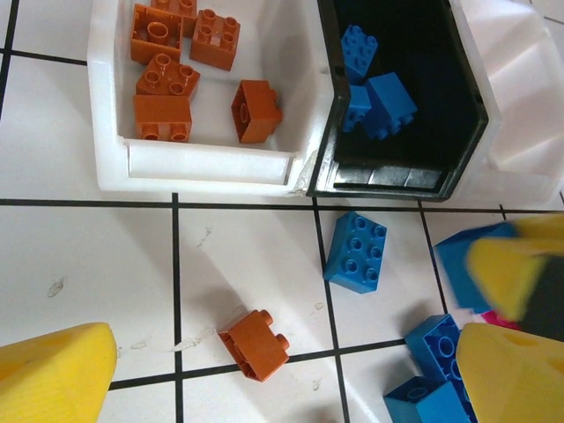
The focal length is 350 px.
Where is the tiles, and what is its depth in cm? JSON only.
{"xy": [88, 256], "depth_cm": 19.4}
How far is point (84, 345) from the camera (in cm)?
8.0
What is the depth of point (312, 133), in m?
0.201
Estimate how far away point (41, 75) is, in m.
0.218
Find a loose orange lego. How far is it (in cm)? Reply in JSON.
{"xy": [256, 344], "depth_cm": 18.1}
